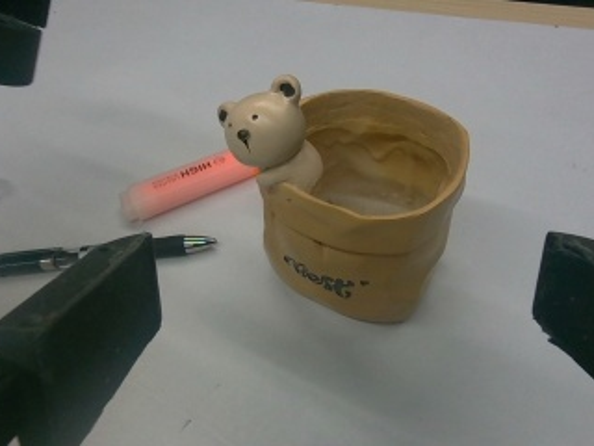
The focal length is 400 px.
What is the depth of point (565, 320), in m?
0.084
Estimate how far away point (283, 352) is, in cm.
17.9
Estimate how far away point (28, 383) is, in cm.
5.6
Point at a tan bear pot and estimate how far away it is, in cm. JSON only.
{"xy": [370, 231], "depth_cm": 12.9}
